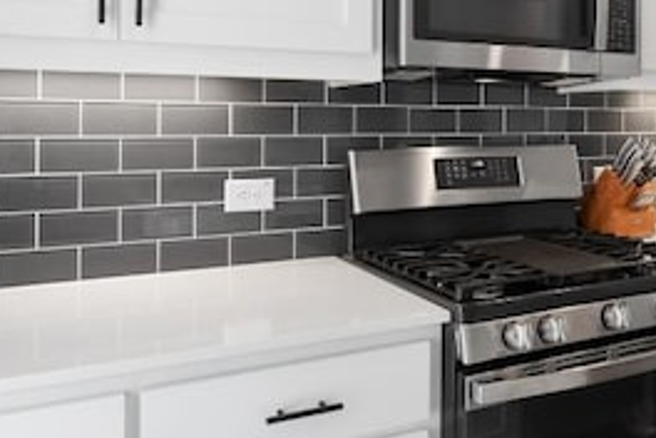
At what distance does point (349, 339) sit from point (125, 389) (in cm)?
39

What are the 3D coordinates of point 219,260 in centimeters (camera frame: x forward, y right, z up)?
(224, -25, -9)

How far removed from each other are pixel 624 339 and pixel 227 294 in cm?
88

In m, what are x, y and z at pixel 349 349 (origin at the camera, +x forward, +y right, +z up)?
(1.68, 0.05, -0.24)

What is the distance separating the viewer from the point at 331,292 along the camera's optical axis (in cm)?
194

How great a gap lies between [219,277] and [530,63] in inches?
35.7

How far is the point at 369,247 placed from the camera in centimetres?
232

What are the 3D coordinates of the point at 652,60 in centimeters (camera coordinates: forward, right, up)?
(242, 95, 46)

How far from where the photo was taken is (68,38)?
68.5 inches

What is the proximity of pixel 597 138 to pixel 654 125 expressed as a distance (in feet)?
0.93

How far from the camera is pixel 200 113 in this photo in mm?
2173

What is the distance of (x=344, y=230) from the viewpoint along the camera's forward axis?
7.78 ft

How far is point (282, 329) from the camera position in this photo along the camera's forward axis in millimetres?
1647

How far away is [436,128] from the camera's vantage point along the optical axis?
2452 millimetres

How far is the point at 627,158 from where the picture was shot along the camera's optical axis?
2.56m

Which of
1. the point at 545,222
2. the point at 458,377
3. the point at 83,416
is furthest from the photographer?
the point at 545,222

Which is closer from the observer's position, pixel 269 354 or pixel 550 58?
pixel 269 354

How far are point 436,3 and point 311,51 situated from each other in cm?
32

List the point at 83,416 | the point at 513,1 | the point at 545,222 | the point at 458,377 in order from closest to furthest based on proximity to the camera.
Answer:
the point at 83,416 → the point at 458,377 → the point at 513,1 → the point at 545,222

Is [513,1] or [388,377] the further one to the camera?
[513,1]

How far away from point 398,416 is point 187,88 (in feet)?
3.05

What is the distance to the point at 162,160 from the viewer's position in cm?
215

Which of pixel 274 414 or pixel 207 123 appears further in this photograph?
pixel 207 123
